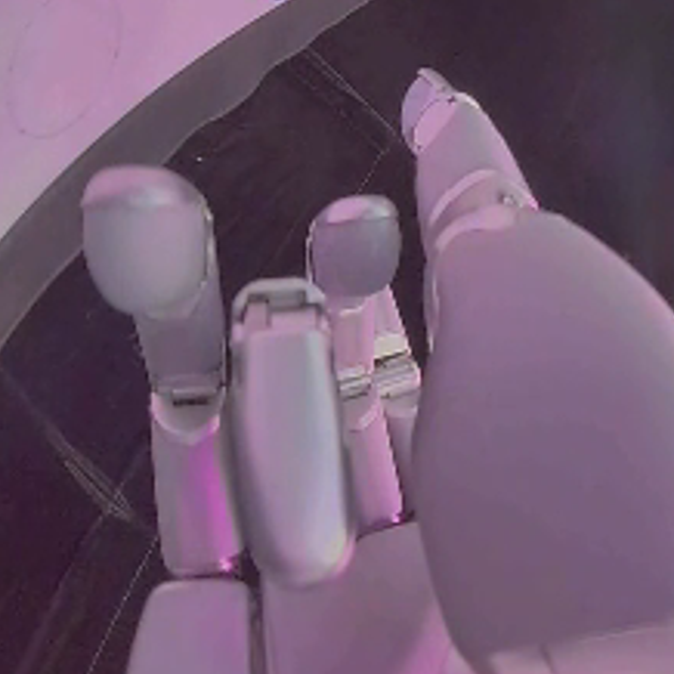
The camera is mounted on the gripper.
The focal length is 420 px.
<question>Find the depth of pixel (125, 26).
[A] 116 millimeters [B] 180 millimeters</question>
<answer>[B]</answer>
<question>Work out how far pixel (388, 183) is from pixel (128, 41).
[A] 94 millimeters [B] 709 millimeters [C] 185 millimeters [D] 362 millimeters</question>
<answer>[B]</answer>
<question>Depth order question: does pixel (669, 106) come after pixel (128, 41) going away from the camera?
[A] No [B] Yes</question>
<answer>[B]</answer>
